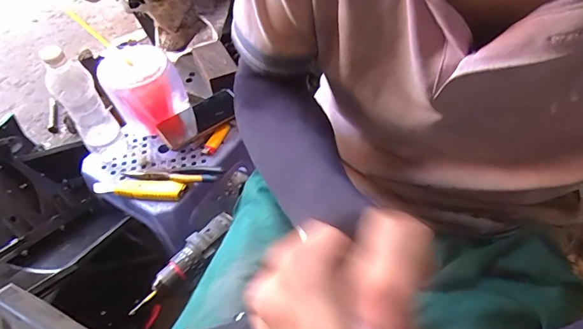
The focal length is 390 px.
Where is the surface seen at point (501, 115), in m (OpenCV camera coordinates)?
(0.155, -0.037, 0.289)

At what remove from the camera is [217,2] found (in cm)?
111.9

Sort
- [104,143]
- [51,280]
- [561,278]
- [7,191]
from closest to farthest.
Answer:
[561,278] → [51,280] → [7,191] → [104,143]

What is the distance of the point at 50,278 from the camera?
1.760 feet

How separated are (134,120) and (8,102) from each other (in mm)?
803

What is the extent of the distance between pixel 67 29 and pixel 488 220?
162.7 cm

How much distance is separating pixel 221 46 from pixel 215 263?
2.471 feet

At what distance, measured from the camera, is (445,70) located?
255 millimetres

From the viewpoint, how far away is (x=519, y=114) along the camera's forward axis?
28.3 cm

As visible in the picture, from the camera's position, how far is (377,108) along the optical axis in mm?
338

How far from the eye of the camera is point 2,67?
137.8 centimetres

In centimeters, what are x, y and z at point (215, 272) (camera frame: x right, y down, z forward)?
(-7.3, 10.3, 37.4)

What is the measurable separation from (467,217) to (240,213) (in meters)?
0.245

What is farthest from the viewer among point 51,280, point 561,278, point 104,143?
point 104,143

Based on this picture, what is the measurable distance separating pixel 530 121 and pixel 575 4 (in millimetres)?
112

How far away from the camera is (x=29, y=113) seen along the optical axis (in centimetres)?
119.1

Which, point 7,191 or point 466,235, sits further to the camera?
point 7,191

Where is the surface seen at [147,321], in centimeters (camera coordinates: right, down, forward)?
(-27.7, 30.1, 75.3)

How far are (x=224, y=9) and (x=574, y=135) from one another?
3.367ft

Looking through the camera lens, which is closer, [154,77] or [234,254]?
[234,254]

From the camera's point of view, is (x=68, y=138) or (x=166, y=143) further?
(x=68, y=138)

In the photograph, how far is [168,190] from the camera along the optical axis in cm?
64.2

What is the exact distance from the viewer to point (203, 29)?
1133mm
